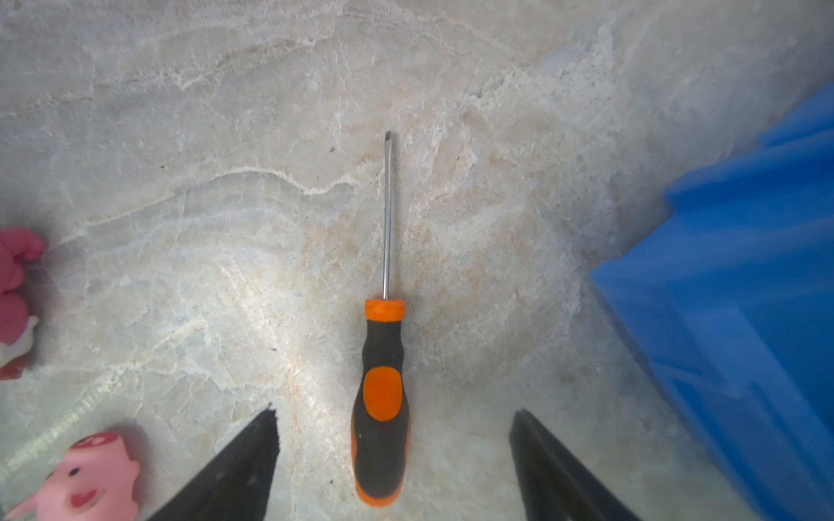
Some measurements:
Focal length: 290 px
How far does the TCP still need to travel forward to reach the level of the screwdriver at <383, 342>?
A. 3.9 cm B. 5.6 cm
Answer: A
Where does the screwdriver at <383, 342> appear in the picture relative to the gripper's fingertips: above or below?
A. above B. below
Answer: A
